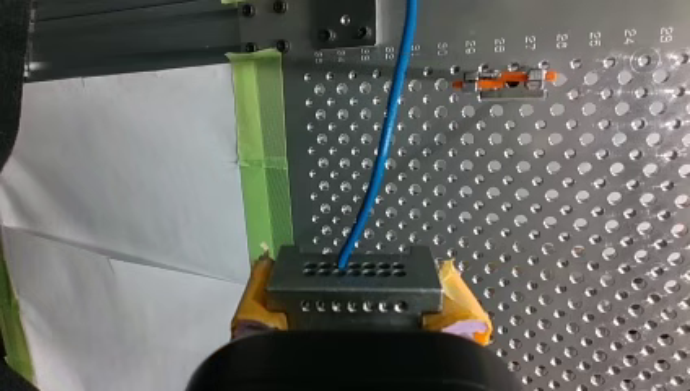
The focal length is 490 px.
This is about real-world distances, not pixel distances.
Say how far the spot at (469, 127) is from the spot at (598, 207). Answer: 106 millimeters
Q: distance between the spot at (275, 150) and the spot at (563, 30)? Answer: 241 millimeters
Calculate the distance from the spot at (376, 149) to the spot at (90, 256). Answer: 375 millimeters
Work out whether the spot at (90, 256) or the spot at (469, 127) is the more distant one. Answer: the spot at (90, 256)
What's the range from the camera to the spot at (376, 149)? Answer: 396 millimeters
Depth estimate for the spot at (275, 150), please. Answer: 432 millimeters
